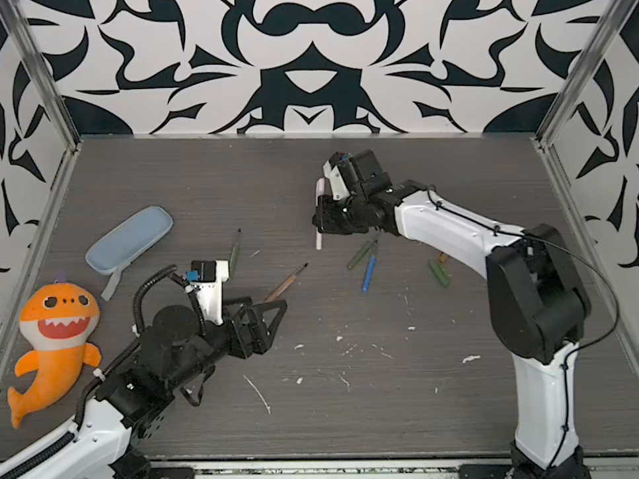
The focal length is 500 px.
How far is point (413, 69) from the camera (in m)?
1.139
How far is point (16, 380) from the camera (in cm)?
83.0
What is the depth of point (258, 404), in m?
0.842
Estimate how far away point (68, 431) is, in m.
0.534
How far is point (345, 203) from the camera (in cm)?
86.1
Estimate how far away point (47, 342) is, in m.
0.846
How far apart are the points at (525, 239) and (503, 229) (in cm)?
2.7
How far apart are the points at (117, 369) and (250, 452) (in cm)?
28.5
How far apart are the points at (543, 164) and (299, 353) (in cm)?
78.8
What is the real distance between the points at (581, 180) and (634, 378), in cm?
46.0
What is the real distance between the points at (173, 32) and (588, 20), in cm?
87.9
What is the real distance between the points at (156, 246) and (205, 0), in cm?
51.2
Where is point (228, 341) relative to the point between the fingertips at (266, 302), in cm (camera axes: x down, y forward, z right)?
3.7, -8.8, -5.0
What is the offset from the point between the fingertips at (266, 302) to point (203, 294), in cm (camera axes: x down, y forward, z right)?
-2.8, -7.5, -8.8
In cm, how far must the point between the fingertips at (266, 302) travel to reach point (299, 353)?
16.0
